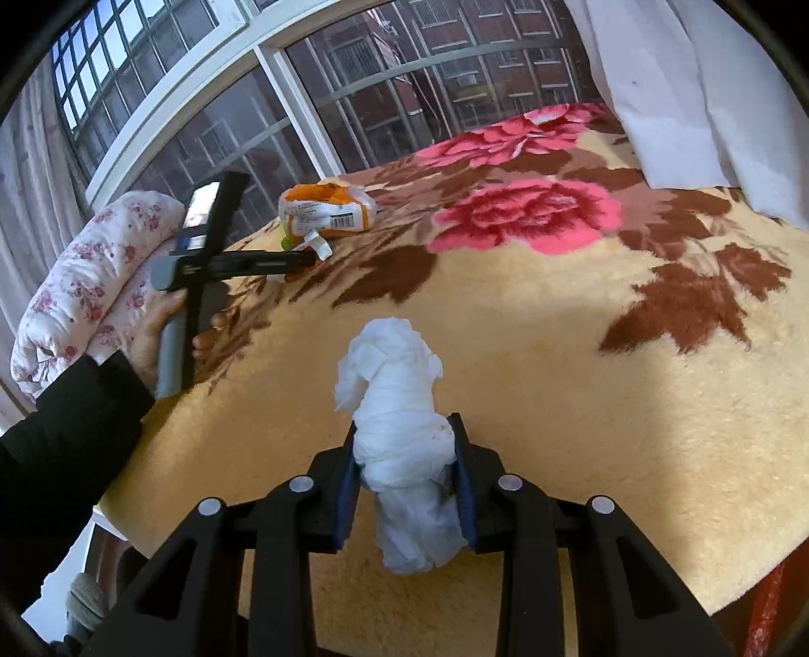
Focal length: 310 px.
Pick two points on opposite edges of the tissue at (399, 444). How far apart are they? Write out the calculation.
Real span ~ 3.4 cm
Edges: (353, 452), (453, 436)
Apparent span = sqrt((453 - 353)**2 + (452 - 436)**2) = 101 px
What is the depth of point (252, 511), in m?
0.070
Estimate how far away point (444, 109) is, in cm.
56.1
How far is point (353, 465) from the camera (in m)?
0.097
